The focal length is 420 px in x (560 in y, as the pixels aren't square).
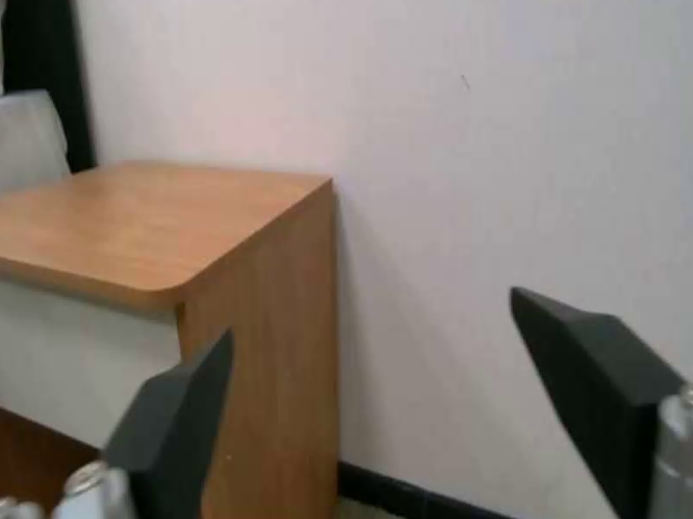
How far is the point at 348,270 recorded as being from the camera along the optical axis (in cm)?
65.3

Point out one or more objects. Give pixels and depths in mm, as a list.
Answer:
- table (128, 219): 474 mm

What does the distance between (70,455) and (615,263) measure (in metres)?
0.82

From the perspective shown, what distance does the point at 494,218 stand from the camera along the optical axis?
551mm

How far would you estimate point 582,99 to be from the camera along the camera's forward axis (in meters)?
0.48

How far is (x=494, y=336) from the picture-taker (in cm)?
59.4

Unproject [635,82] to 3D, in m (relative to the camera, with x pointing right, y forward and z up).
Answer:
(0.312, 0.456, 0.144)

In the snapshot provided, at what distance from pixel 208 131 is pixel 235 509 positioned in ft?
1.44

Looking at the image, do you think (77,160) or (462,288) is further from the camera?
(77,160)

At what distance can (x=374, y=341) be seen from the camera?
0.67 m

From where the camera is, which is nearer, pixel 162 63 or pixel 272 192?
pixel 272 192

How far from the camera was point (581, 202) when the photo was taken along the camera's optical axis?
1.662ft

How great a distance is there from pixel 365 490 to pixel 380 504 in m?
0.03

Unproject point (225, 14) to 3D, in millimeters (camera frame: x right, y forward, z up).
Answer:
(-178, 620, 269)

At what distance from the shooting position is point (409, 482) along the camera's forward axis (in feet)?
2.38

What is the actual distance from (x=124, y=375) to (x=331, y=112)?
36.4cm

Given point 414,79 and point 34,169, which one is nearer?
point 414,79

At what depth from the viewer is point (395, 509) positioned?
74.9 centimetres
